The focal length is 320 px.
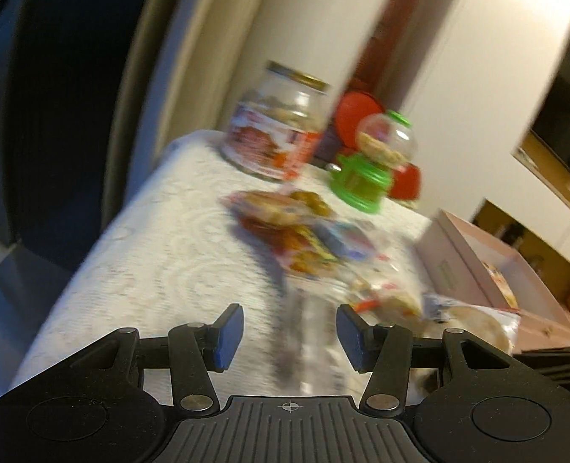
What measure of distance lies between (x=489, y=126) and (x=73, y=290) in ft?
3.765

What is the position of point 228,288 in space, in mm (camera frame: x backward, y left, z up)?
(-225, 41, -41)

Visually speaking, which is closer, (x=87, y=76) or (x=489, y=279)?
(x=489, y=279)

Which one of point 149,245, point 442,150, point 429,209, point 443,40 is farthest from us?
point 429,209

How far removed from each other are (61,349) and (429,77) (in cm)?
104.0

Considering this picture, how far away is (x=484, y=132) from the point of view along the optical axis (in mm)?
878

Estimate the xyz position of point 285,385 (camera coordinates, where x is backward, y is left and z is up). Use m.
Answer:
(-0.172, 0.000, -0.091)

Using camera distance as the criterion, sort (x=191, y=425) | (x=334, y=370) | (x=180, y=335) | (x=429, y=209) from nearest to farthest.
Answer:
1. (x=191, y=425)
2. (x=180, y=335)
3. (x=334, y=370)
4. (x=429, y=209)

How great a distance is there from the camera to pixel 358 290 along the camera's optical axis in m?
0.265

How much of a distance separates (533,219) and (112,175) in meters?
1.478

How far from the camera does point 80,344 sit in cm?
13.9

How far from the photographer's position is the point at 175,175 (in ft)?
1.051

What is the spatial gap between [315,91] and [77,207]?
599 mm

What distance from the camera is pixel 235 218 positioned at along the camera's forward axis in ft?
0.996

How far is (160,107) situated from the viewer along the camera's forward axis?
0.518 m

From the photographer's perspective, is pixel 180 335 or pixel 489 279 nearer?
pixel 180 335

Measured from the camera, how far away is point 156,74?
0.503 meters

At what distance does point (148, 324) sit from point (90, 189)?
58.6 cm

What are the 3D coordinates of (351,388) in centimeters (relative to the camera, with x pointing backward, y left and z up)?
(-18.9, -4.4, -10.4)

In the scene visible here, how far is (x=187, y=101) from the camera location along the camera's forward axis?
56.6cm

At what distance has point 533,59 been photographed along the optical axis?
0.710m

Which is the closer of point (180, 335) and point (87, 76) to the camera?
point (180, 335)

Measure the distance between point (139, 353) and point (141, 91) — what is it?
608 millimetres
